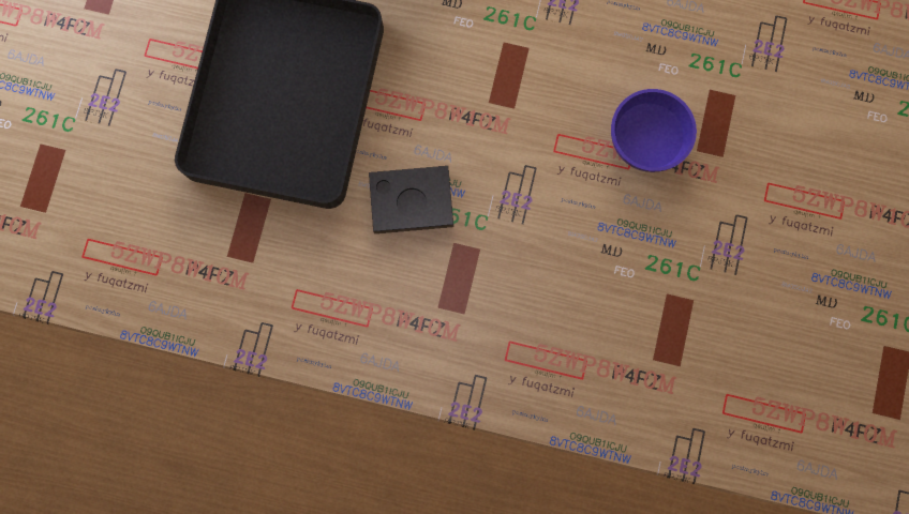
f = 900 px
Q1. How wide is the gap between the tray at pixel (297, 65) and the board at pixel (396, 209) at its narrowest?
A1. approximately 1.5 centimetres

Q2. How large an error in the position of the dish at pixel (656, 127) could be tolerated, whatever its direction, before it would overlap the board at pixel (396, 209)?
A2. approximately 13.2 centimetres

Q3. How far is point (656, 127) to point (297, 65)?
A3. approximately 30.0 centimetres

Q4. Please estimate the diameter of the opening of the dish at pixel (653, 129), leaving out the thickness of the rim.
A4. approximately 6.2 centimetres

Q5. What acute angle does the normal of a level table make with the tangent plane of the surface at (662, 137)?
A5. approximately 90 deg

